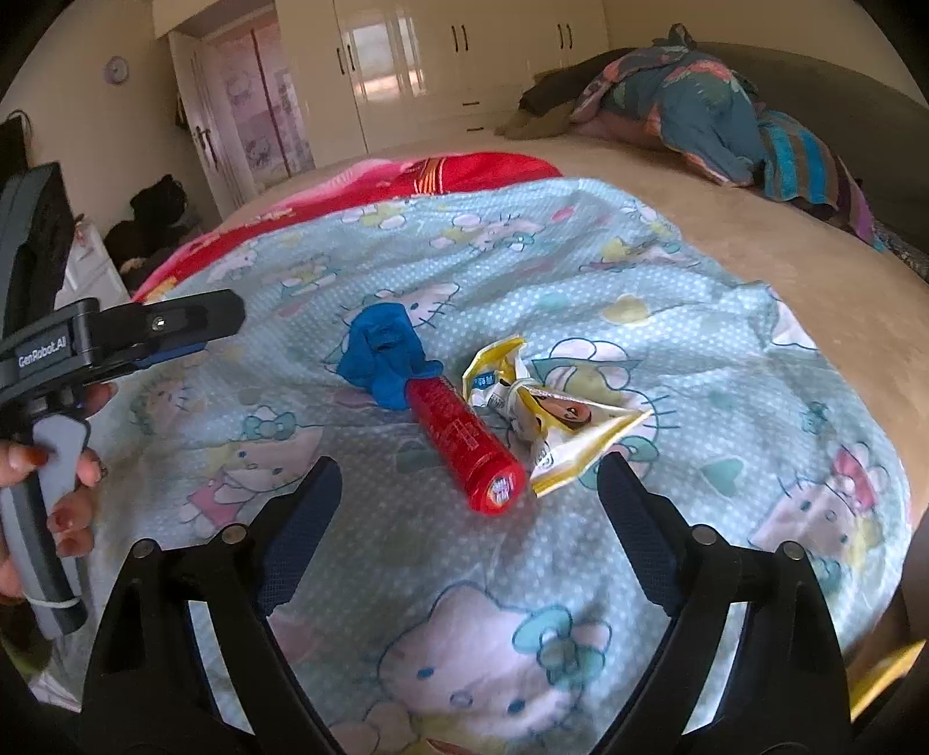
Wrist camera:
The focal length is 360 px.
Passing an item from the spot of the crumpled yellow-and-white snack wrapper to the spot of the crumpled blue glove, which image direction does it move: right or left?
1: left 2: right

1: left

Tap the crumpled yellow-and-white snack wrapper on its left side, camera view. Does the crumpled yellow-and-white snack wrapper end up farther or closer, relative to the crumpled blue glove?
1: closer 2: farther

2: farther

